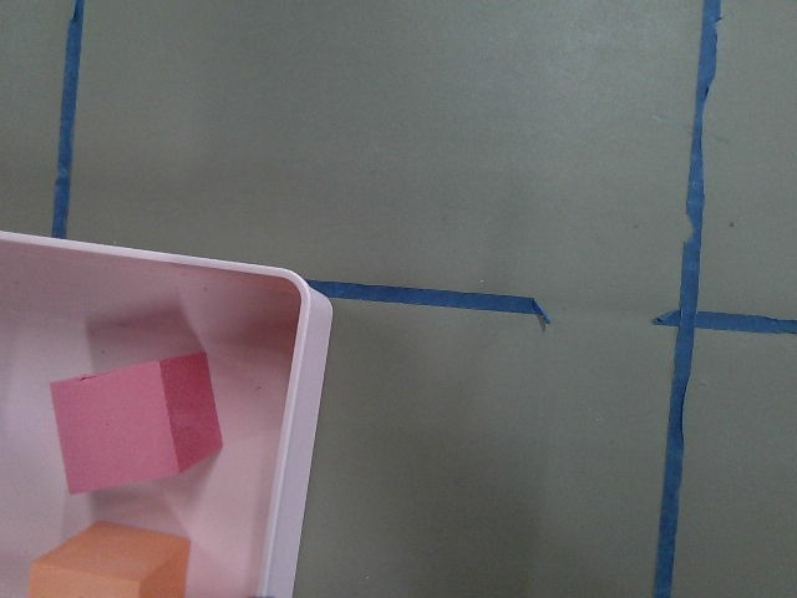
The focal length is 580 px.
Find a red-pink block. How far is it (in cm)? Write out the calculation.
Location: (136, 421)
Endpoints: (126, 368), (149, 481)
Size in pixels = √((149 - 126)² + (481 - 368)²) = 115 px
Actual size ≈ 6.1 cm
Distance = focal length · actual size / size in pixels = 580 · 6.1 / 115 = 30.8 cm
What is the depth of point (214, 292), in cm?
36.5
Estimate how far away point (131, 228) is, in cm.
37.2
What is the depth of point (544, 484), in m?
0.347
